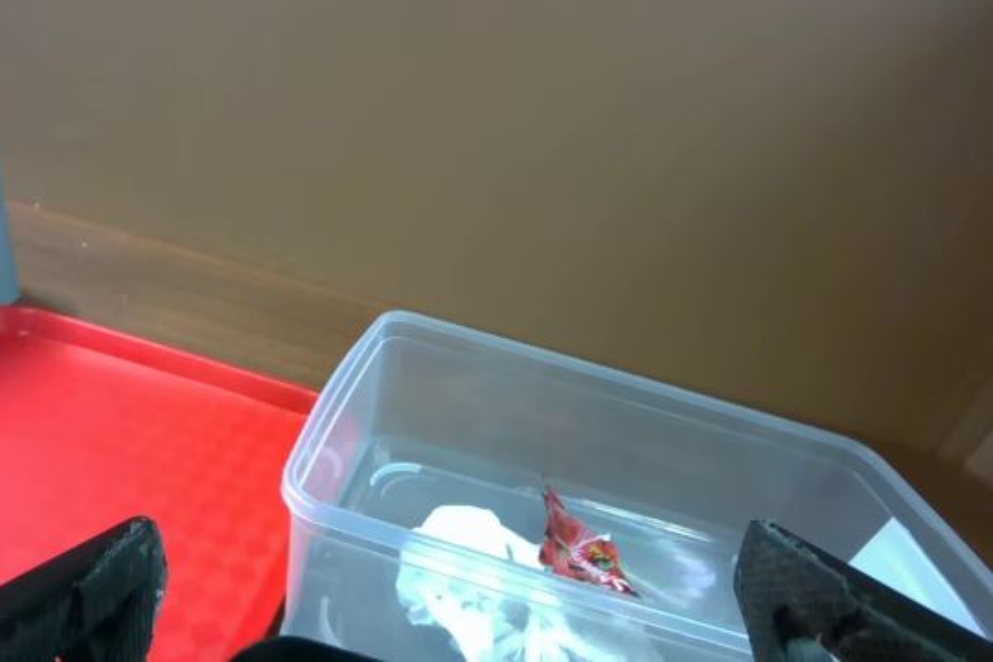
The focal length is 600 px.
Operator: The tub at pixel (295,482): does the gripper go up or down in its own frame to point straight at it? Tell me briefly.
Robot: It's down.
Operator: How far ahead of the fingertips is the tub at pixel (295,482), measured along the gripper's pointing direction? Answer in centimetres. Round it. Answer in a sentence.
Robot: Depth-wise, along the approach, the tub at pixel (295,482) lies in front of the fingers by 10 centimetres.
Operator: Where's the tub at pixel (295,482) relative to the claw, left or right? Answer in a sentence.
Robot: With the gripper as reference, the tub at pixel (295,482) sits to the left.
